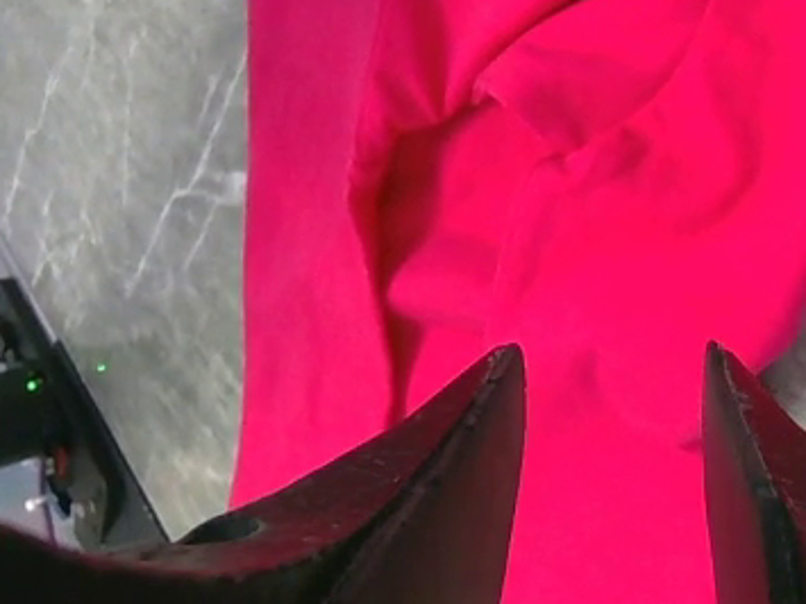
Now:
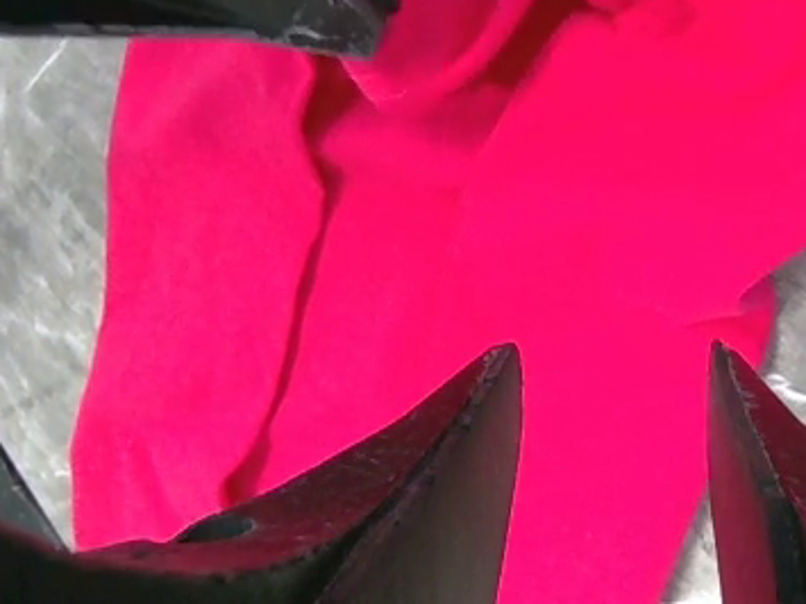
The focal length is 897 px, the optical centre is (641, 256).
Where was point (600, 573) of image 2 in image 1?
out of view
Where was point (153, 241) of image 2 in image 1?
[276, 392]
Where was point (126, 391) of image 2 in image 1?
hidden
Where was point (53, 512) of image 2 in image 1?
out of view
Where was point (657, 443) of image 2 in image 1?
[687, 562]
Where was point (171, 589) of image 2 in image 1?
on the gripper
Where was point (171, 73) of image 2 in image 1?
[274, 245]
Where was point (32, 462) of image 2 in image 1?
hidden
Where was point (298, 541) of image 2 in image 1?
on the gripper
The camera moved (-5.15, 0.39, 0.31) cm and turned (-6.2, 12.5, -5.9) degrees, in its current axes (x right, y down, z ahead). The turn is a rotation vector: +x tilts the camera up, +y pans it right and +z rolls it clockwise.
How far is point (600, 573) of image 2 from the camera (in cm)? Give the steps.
In image 1: out of view, so can't triangulate
Estimated depth: about 25.8 cm
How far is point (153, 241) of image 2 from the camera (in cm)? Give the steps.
In image 1: (276, 392)
Lens distortion: small
Corrected for the turn = (276, 392) rotated by (6.2, -12.5, 5.9) degrees = (17, 251)
Parallax in x = 17 - 153 = -136 px
Pixels from centre = 17 - 641 = -624 px
Depth = (focal length * move right - pixels from centre * move ahead) / parallax = (897 * (-5.15) - (-624) * 0.31) / (-136) = (-4619.55 - (-193.44)) / (-136) = -4426.11 / (-136) = 32.5 cm
